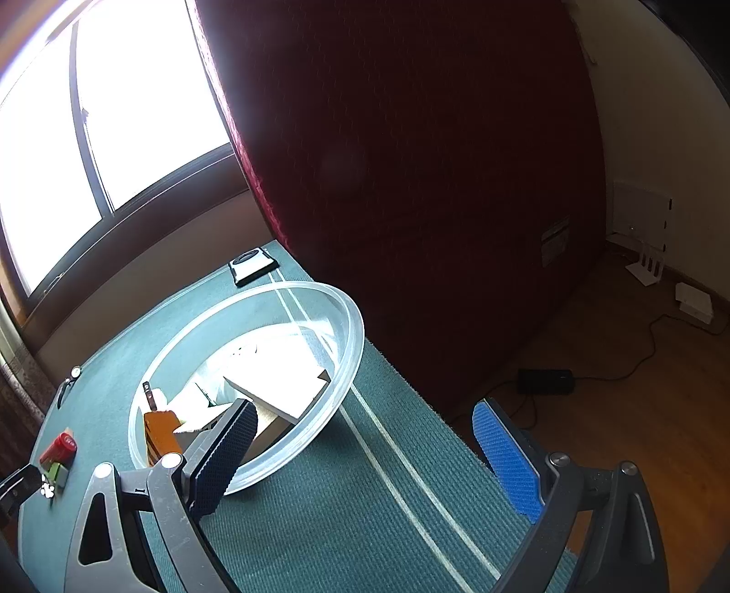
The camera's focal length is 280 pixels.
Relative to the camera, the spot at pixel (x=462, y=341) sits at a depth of 78.8 cm.
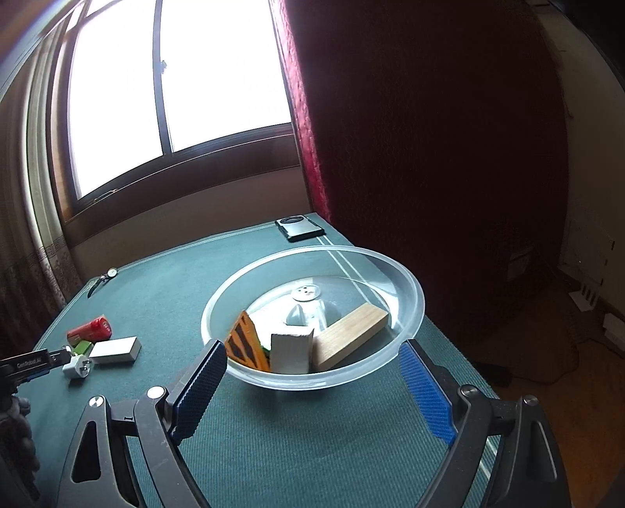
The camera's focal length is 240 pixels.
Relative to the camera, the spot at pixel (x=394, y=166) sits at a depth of 51.9 cm.
